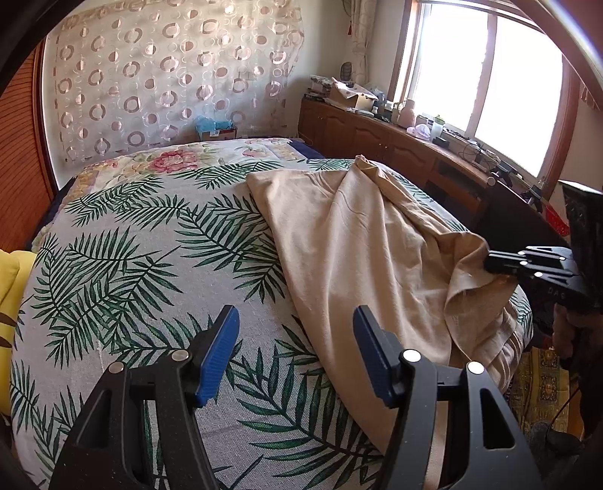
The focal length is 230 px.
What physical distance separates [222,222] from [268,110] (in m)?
2.056

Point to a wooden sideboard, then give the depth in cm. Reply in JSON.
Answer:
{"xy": [396, 140], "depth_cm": 126.3}

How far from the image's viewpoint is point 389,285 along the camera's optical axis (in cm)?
19.2

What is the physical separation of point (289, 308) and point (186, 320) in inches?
3.33

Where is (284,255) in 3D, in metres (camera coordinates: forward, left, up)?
(0.218, 0.010, -0.002)

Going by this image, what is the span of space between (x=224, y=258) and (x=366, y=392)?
0.558 feet

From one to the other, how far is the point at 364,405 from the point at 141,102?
214.1 centimetres

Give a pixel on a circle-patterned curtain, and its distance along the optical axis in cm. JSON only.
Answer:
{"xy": [170, 75], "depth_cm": 123.9}

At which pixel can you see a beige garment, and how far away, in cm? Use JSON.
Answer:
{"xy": [358, 241], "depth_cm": 23.4}

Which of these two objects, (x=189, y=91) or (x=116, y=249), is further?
(x=189, y=91)

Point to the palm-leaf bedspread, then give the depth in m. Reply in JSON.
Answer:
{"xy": [132, 264], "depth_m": 0.189}

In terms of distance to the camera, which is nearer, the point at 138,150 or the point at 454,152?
the point at 454,152

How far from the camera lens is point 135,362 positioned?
0.127 meters

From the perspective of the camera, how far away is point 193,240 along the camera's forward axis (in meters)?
0.228

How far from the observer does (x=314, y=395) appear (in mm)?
139

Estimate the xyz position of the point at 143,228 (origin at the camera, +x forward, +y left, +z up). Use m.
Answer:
(0.227, 0.176, 0.028)

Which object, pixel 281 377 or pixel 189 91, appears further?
pixel 189 91

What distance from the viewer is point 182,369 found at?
6.5 centimetres

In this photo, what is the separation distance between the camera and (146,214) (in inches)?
9.70

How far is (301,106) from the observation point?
6.456 ft

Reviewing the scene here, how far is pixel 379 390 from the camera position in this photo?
69 millimetres
